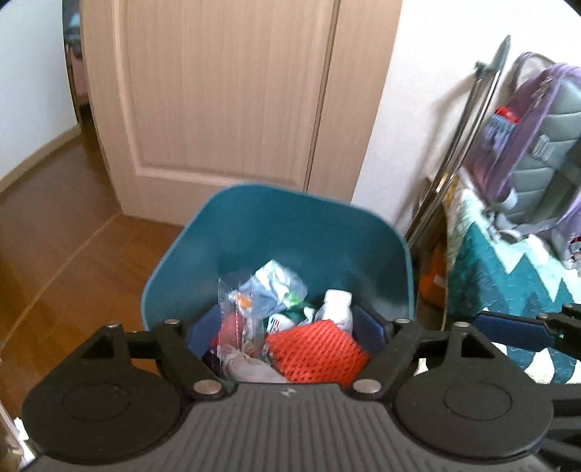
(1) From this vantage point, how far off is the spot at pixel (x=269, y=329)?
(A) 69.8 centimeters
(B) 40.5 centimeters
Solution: (B)
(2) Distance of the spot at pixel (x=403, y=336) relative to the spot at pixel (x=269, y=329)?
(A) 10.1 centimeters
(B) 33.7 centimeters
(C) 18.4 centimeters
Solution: (B)
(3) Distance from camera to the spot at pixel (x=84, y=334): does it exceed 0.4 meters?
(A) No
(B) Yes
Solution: (B)
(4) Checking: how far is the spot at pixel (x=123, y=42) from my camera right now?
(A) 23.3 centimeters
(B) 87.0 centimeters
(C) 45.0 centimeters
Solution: (C)
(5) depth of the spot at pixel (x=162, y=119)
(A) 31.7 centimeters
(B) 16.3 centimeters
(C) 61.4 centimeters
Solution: (C)
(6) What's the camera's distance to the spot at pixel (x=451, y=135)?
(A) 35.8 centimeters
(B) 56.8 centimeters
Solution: (B)
